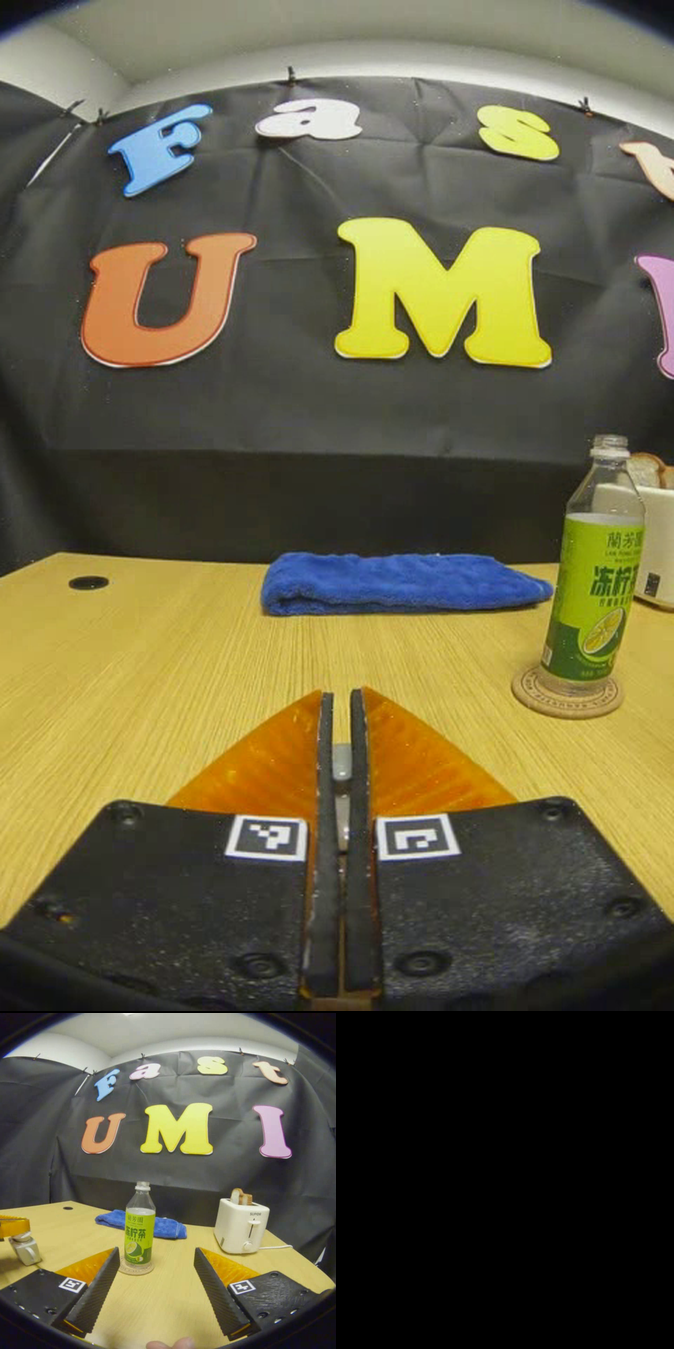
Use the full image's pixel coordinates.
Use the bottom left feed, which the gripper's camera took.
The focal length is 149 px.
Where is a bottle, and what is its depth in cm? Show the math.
Pixel: (139, 1227)
Opposite edges: (124, 1227), (154, 1229)
Size in pixels = √((154 - 124)² + (1229 - 1227)²) = 30 px
Real size ≈ 5.8 cm
Depth = focal length · real size / size in pixels = 149 · 5.8 / 30 = 28.8 cm
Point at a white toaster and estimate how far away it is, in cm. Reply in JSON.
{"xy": [240, 1225], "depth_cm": 35.3}
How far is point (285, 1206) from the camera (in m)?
0.48
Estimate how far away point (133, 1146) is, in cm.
74.8
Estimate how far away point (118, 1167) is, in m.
0.76
